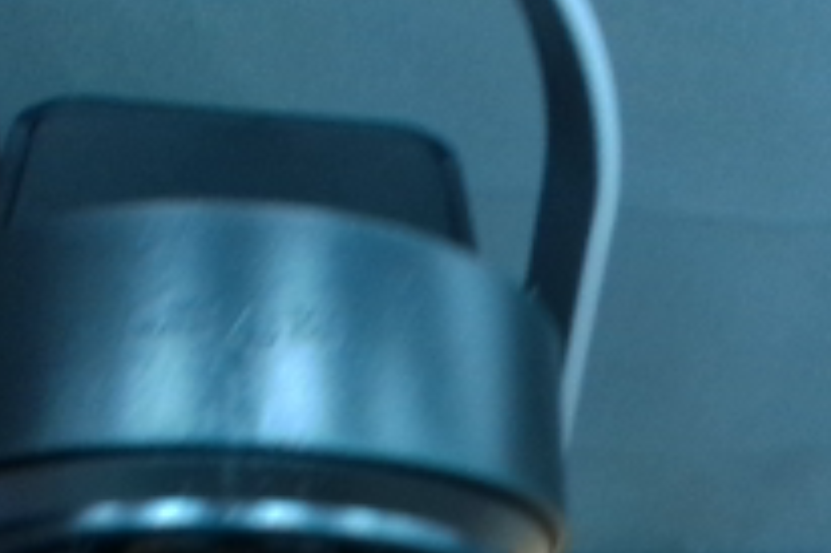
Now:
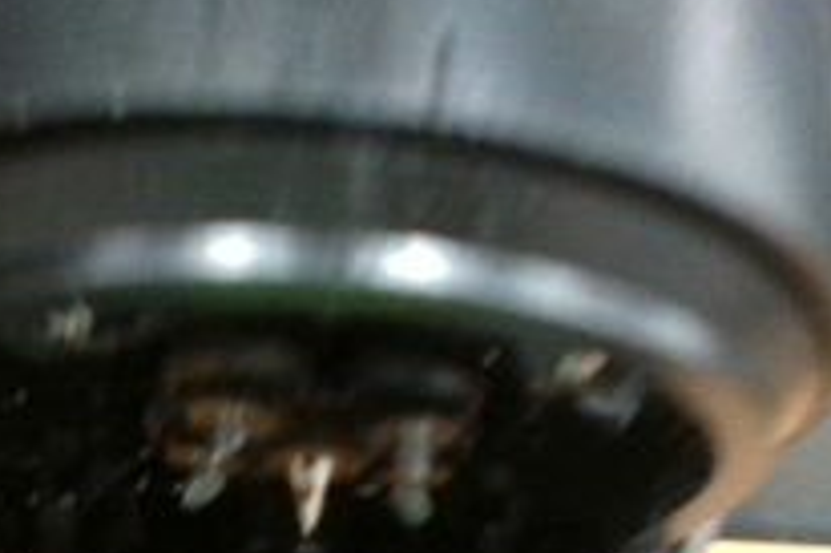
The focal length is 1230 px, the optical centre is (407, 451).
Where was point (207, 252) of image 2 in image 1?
[147, 512]
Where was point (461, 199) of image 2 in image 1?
[291, 481]
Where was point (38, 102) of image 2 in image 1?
[47, 439]
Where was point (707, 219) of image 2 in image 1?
[442, 476]
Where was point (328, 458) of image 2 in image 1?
out of view
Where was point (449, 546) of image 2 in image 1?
out of view
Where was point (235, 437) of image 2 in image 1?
out of view
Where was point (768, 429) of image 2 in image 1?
out of view
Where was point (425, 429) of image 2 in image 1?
out of view
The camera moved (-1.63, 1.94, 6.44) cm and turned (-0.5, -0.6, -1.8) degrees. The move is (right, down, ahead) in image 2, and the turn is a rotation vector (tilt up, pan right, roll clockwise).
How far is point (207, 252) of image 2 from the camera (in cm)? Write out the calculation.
In image 1: (147, 512)
Lens distortion: small
Without the rotation = (147, 512) rotated by (0.5, 0.6, 1.8) degrees = (159, 493)
Shift in y = 493 - 252 = 241 px
Pixels from centre = 493 - 451 = 42 px
Depth = (focal length * move down - pixels from centre * move ahead) / shift = (1230 * 1.94 - 42 * 6.44) / 241 = (2386.2 - 270.48) / 241 = 2115.72 / 241 = 8.8 cm
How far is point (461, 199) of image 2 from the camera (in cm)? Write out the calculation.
In image 1: (291, 481)
Lens distortion: small
Without the rotation = (291, 481) rotated by (0.5, 0.6, 1.8) degrees = (303, 467)
Shift in y = 467 - 199 = 268 px
Pixels from centre = 467 - 451 = 16 px
Depth = (focal length * move down - pixels from centre * move ahead) / shift = (1230 * 1.94 - 16 * 6.44) / 268 = (2386.2 - 103.04) / 268 = 2283.16 / 268 = 8.5 cm
